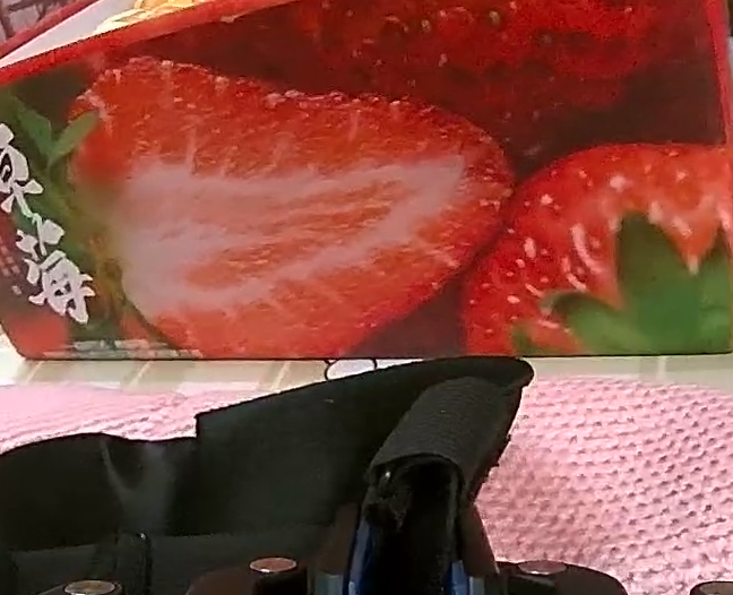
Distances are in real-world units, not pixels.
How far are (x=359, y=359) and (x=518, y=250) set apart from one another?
0.076 m

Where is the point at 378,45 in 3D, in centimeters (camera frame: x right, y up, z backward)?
(0.3, 6.7, -21.9)

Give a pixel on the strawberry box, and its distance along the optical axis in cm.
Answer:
(331, 174), 25.0 cm

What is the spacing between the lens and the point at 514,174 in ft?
0.750

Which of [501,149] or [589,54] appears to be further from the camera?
[501,149]

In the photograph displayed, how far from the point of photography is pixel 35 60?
0.265 meters

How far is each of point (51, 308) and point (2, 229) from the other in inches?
1.58

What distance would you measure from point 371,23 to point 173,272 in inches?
4.97

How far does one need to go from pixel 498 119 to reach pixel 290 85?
60 millimetres

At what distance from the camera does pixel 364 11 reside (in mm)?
215

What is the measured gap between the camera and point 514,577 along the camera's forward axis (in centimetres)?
9.7

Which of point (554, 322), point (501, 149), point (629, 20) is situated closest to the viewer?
point (629, 20)

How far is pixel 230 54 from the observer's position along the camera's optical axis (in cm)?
23.7

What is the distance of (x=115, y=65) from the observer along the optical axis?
253mm

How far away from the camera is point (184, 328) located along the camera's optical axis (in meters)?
0.316

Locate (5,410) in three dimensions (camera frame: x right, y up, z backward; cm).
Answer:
(-12.5, -3.8, -27.2)

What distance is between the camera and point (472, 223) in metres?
0.243

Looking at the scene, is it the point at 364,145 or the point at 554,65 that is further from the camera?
the point at 364,145

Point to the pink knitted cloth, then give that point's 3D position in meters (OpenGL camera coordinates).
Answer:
(693, 492), at (0.065, -0.039, -0.157)
